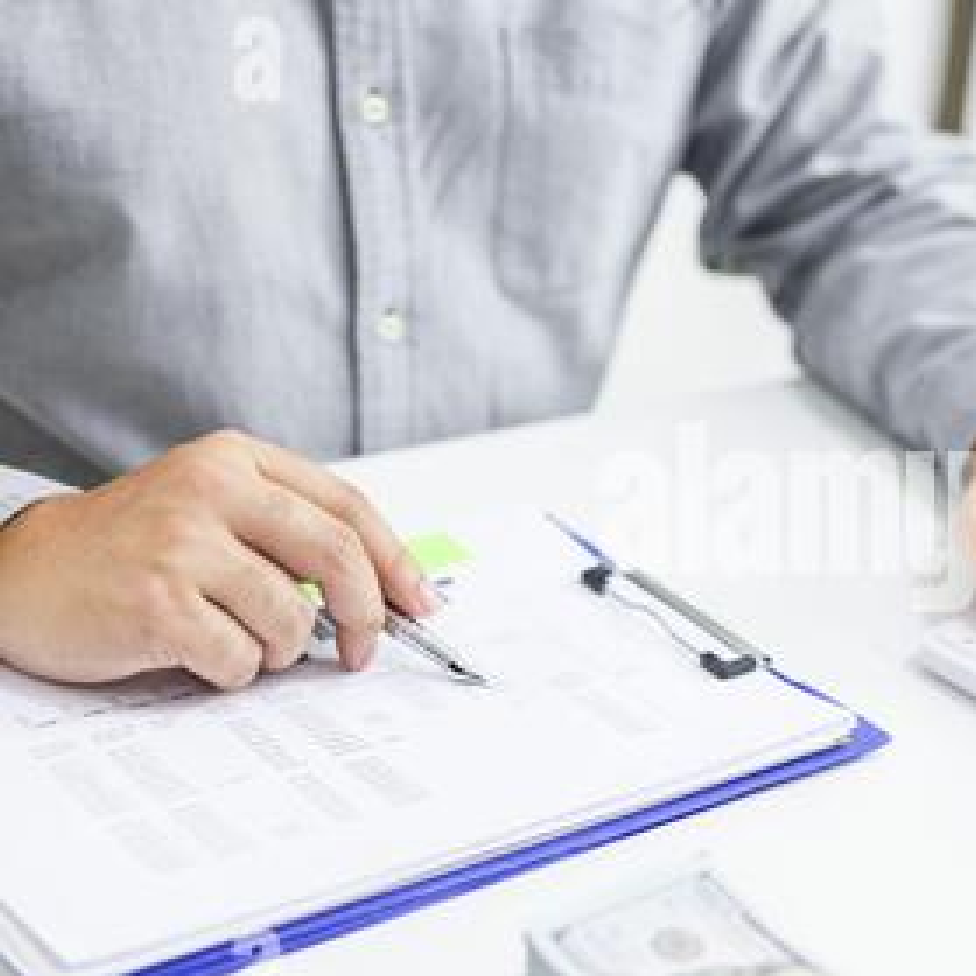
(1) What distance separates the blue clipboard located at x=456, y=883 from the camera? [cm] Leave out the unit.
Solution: 90.1
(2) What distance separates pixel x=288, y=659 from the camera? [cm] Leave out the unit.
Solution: 97.9
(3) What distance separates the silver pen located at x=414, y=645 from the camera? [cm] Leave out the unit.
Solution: 100.1
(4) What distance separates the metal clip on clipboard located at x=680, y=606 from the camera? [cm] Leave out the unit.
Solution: 105.1
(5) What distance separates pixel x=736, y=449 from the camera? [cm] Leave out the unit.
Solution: 125.8
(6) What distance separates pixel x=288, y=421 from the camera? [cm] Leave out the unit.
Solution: 127.2
